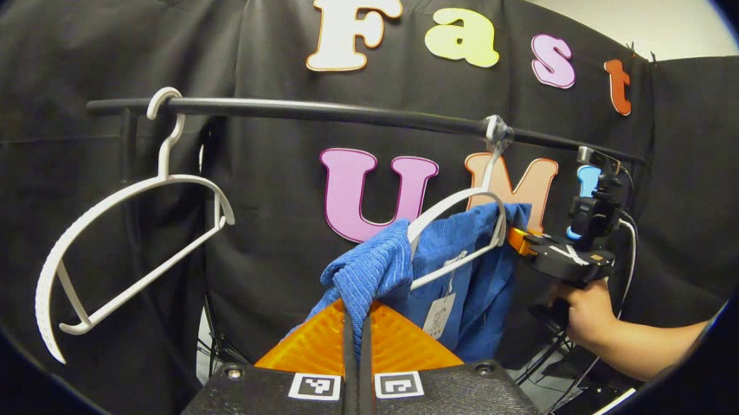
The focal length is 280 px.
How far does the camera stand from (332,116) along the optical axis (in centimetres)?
22.0

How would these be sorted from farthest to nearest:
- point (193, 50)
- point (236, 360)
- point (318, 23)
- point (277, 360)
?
point (236, 360)
point (318, 23)
point (193, 50)
point (277, 360)

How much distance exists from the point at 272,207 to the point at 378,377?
2.345 ft

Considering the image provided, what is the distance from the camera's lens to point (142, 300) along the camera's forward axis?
472mm

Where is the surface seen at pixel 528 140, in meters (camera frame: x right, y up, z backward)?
(0.188, 0.083, -0.278)

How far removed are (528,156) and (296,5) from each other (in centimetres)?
89.4

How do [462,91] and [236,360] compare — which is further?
[236,360]

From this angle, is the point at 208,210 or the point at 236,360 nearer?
the point at 208,210

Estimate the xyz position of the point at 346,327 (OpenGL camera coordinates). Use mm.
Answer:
(-9, -60, -111)

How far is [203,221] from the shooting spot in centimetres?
71.3

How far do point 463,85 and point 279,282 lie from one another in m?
0.847

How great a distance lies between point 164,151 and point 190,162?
1.663 feet

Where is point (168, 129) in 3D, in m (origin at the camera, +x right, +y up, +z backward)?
(-0.480, 0.197, -0.507)

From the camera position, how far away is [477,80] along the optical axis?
677mm

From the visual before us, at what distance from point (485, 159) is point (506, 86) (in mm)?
272

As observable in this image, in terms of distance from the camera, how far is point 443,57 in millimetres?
662

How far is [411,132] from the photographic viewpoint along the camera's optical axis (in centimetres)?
69.9

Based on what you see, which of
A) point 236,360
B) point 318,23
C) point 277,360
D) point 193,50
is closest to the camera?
point 277,360

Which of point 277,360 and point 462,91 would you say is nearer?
point 277,360

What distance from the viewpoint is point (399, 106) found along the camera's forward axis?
68.9cm

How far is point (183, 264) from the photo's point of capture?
0.636 metres

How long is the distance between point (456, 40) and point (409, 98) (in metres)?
0.275

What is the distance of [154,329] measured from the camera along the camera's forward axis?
0.488 meters
